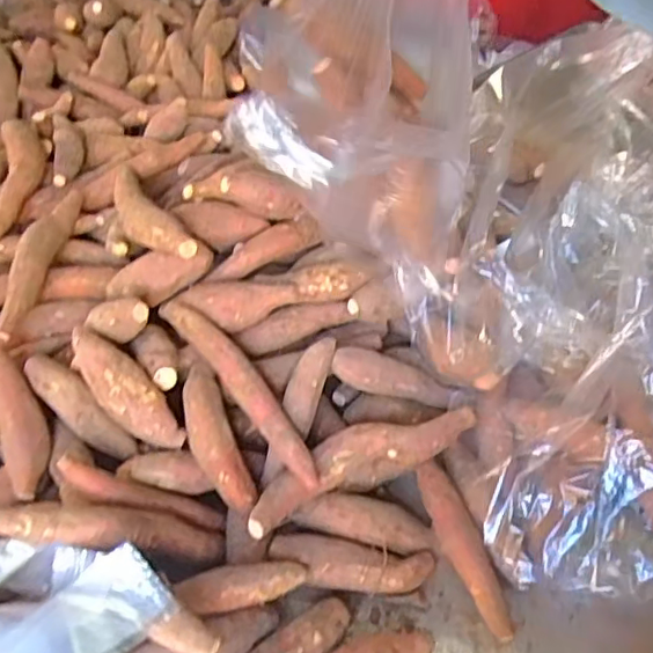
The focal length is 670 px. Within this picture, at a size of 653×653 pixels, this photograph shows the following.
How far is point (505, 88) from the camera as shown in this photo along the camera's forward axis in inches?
23.60

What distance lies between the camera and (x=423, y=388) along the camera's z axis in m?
0.582

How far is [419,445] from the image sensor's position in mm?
521

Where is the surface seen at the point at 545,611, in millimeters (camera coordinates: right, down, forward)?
(161, 209, 490)

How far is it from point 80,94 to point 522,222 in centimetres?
55.5

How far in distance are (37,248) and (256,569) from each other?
0.339 m

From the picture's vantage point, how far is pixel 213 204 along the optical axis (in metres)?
0.624

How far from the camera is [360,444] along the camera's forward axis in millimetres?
524

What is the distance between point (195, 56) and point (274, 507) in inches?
25.70

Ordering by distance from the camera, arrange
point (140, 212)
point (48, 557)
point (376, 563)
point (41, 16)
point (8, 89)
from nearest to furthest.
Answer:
point (48, 557) < point (376, 563) < point (140, 212) < point (8, 89) < point (41, 16)

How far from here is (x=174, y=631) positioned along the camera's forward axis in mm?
402

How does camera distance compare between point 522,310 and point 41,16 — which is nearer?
point 522,310

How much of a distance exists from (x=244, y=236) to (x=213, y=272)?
0.051 meters

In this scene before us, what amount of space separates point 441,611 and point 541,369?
21.2 centimetres

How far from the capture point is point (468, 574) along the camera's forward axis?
0.489 metres

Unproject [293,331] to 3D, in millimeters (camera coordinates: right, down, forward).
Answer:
(-29, 5, 595)

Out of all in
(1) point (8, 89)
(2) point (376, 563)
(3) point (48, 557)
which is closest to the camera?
(3) point (48, 557)

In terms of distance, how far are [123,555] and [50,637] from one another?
0.192ft

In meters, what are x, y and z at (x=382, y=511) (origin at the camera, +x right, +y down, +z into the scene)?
(0.043, 0.143, 0.518)

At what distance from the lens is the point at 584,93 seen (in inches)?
24.87

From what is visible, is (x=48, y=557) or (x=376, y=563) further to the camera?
(x=376, y=563)

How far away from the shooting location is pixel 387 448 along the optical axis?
20.54 inches

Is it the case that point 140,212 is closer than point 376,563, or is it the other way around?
point 376,563
